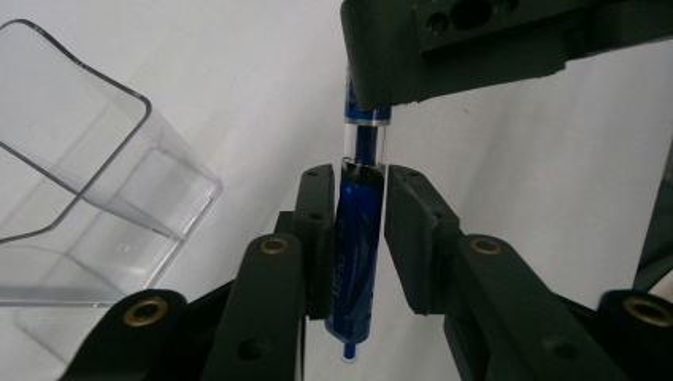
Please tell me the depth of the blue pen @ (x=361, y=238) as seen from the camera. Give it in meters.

0.10 meters

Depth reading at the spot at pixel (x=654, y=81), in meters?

0.23 meters

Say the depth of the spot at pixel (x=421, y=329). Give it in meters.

0.18 meters

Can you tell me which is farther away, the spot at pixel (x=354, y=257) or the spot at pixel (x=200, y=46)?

the spot at pixel (x=200, y=46)

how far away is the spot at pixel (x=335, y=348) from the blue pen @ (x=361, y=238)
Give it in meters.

0.11 meters

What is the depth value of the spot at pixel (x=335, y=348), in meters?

0.18 meters

